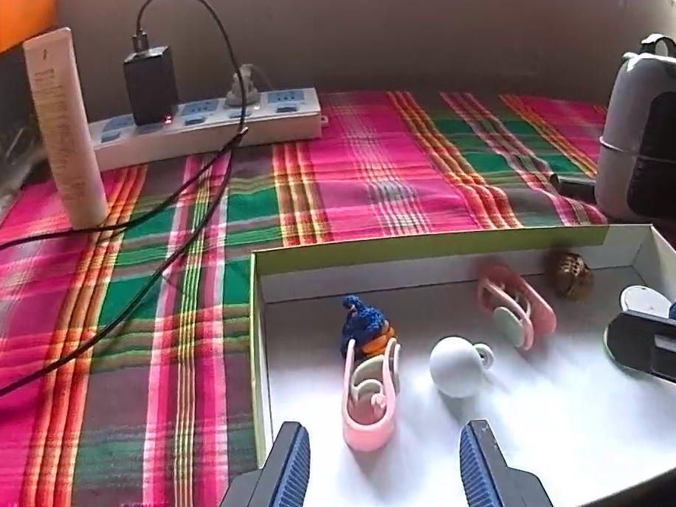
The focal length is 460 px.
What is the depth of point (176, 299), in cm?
23.2
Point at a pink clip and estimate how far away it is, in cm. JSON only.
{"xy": [369, 400], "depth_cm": 18.2}
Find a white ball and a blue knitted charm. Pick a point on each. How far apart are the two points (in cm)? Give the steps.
White ball: pixel (457, 366), depth ≈ 18.6 cm
Blue knitted charm: pixel (364, 325), depth ≈ 20.1 cm
Difference across the image ≈ 4.3 cm
Depth difference = 20.1 − 18.6 = 1.5 cm
Total distance = √(difference across the image² + depth difference²) = √(4.3² + 1.5²) = 4.6 cm
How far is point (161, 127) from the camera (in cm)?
34.0
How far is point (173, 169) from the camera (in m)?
0.335
